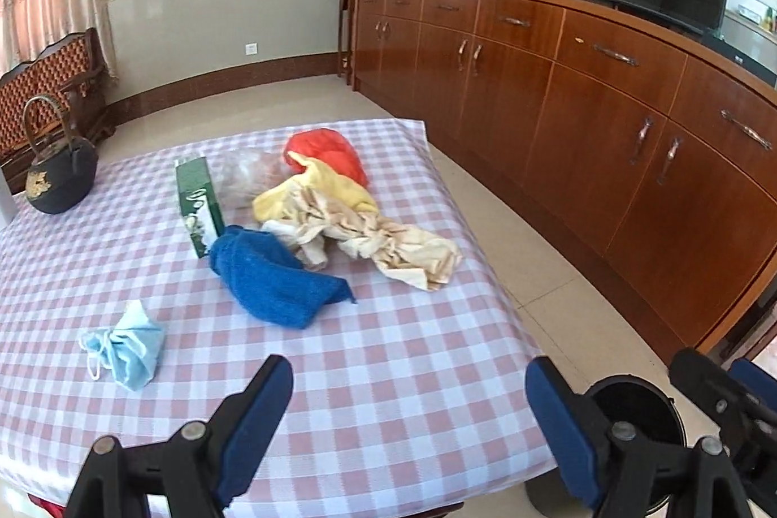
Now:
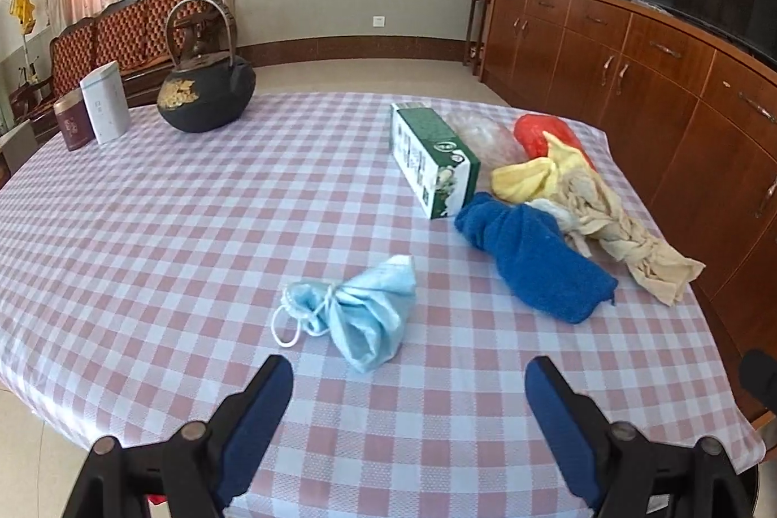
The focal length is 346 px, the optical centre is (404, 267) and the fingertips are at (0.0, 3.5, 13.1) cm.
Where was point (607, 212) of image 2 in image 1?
[322, 217]
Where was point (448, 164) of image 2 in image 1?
[190, 212]
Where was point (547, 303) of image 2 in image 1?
[268, 315]
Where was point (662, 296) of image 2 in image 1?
[414, 283]
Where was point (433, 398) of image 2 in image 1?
[177, 406]
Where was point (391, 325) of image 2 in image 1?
[141, 354]
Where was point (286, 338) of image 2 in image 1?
[95, 373]
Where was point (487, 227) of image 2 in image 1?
[216, 259]
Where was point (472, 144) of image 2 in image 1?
[232, 182]
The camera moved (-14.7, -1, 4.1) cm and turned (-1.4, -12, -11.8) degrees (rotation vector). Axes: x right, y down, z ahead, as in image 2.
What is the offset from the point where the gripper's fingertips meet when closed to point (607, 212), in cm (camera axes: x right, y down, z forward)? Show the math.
Same point in image 1: (322, 217)
Lens distortion: too large to triangulate
Estimated depth ~ 22.1 cm
Right of the camera ~ 14.9 cm
Down from the camera ~ -4.0 cm
From the fingertips = (right, down, depth) - fingertips = (14.9, -4.0, 22.1) - (0.0, 3.5, 13.1) = (14.9, -7.5, 9.0) cm
Between the fingers? no
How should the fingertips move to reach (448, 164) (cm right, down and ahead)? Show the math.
Same point in image 1: (190, 212)
Lens distortion: too large to triangulate
Estimated depth ~ 24.4 cm
Right of the camera ~ 3.2 cm
Down from the camera ~ -7.6 cm
From the fingertips = (right, down, depth) - fingertips = (3.2, -7.6, 24.4) - (0.0, 3.5, 13.1) = (3.2, -11.1, 11.3) cm
Between the fingers? no
